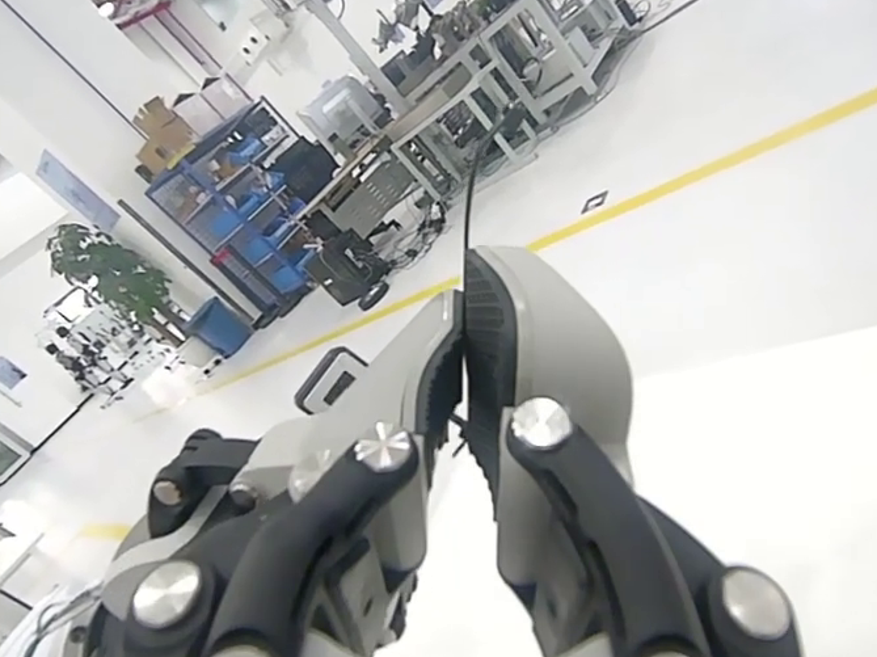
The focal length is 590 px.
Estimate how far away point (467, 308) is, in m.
0.12
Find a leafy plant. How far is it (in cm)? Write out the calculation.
Pixel: (92, 258)
Edges: (51, 234), (180, 317)
Apparent span = sqrt((180 - 51)^2 + (317 - 234)^2) = 153 px
Actual span: about 132.7 cm
Depth = focal length * actual span / apparent span = 590 * 132.7 / 153 = 511.7 cm
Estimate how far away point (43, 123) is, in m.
4.37
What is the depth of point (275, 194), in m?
4.76
